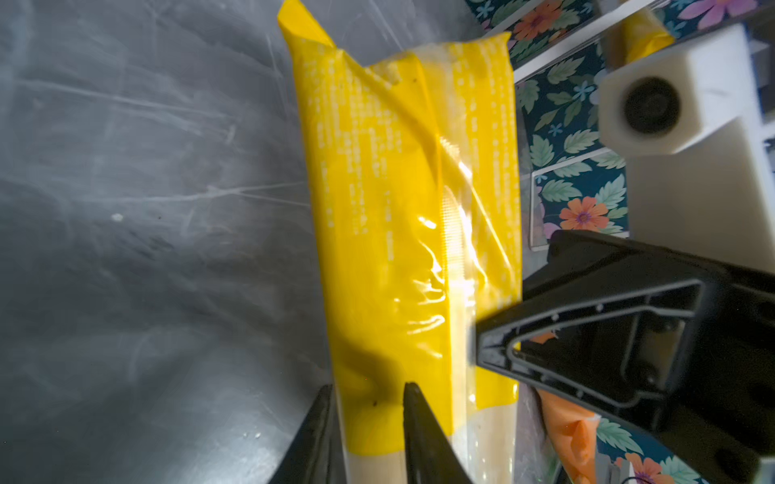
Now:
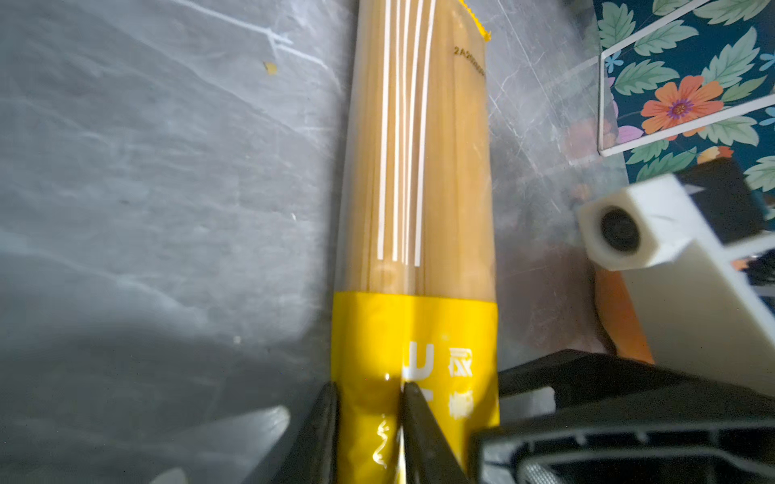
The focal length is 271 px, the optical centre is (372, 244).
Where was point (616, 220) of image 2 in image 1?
moved
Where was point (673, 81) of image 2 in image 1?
[578, 198]
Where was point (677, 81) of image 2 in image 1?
[581, 198]
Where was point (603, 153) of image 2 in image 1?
[532, 249]
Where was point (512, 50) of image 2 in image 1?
hidden
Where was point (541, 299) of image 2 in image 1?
hidden
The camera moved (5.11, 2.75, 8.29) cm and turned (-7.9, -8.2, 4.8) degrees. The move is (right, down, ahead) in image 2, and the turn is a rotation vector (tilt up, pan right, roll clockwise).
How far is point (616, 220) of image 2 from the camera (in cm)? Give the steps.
Match in image 1: it moved, so can't triangulate
Depth ≈ 12.1 cm
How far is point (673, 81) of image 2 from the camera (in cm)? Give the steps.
Match in image 1: (578, 198)
Lens distortion: small, but non-square pixels can throw off triangulation
Depth ≈ 44.0 cm
